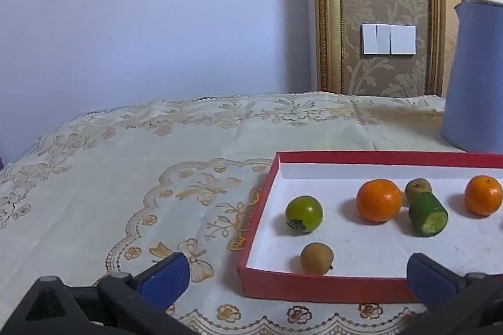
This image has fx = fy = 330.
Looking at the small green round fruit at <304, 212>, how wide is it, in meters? 0.035
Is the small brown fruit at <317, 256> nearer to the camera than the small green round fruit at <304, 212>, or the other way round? small brown fruit
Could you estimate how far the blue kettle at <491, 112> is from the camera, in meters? 0.408
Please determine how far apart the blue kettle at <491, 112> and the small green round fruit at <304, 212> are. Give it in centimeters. 31.8
